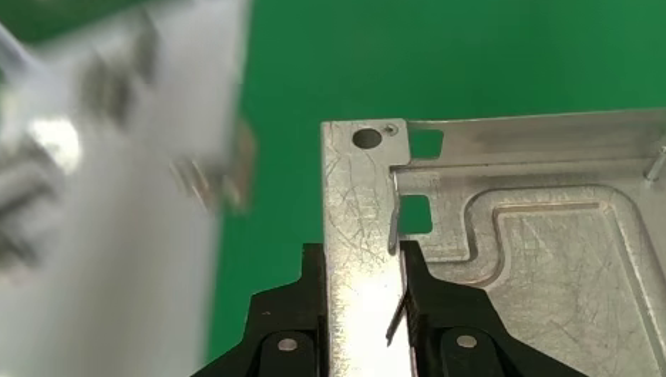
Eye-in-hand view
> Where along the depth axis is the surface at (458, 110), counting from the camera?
402 millimetres
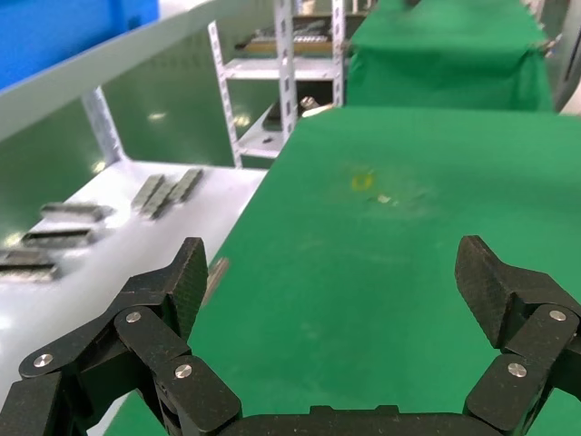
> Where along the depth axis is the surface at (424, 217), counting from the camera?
517 millimetres
